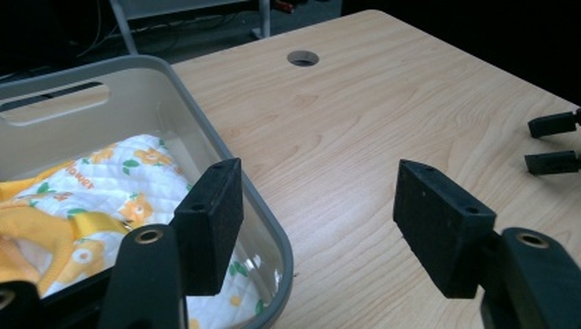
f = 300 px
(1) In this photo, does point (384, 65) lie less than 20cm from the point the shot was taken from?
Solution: no
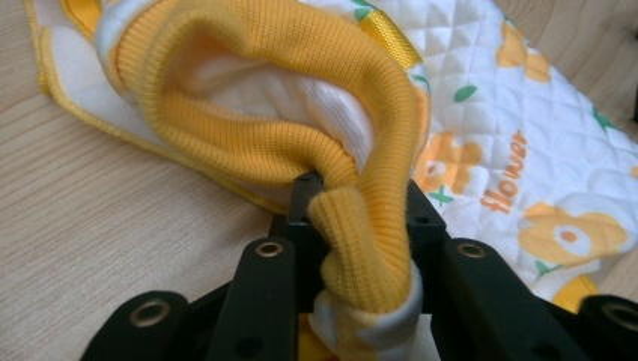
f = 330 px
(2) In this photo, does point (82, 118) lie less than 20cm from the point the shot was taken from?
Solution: yes
